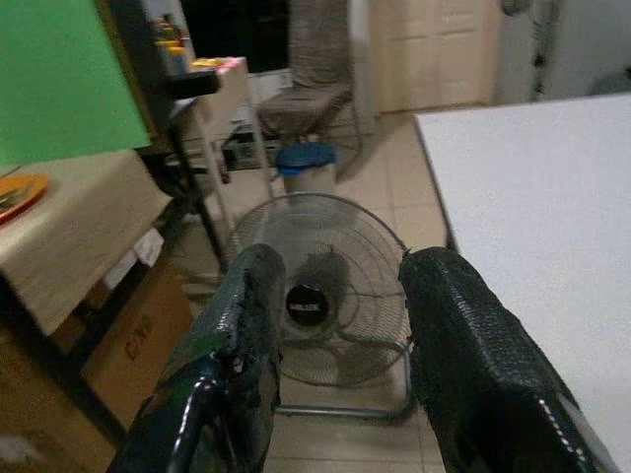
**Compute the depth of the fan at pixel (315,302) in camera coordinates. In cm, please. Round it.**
Somewhere near 79 cm.

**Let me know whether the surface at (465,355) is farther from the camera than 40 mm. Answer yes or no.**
Yes.

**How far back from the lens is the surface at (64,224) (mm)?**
Estimated at 535 mm.

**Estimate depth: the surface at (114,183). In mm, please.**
It's about 623 mm away.

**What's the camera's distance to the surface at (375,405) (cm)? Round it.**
Around 92 cm.

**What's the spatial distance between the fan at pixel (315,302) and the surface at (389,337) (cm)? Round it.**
I'd say 20 cm.

